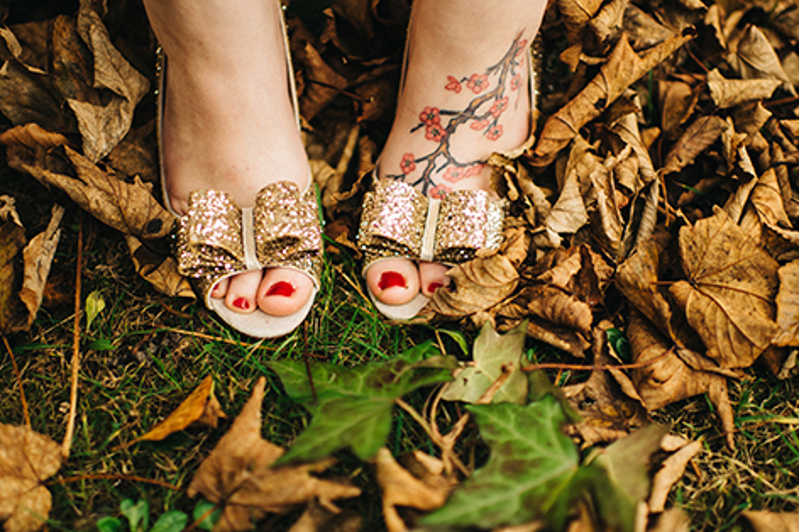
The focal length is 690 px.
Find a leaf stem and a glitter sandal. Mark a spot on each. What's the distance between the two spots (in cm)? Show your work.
Leaf stem: pixel (75, 348), depth ≈ 40.3 cm
Glitter sandal: pixel (246, 234), depth ≈ 43.0 cm
Offset across the image ≈ 11.6 cm
Depth offset = 43.0 − 40.3 = 2.7 cm
Straight-line distance = √(offset across the image² + depth offset²) = √(11.6² + 2.7²) = 11.9 cm
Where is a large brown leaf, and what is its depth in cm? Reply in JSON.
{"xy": [259, 475], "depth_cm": 33.9}
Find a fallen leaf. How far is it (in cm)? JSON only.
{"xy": [356, 399], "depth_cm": 34.2}
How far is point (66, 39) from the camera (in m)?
0.451
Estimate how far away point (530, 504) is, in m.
0.306
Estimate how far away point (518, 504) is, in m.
0.305
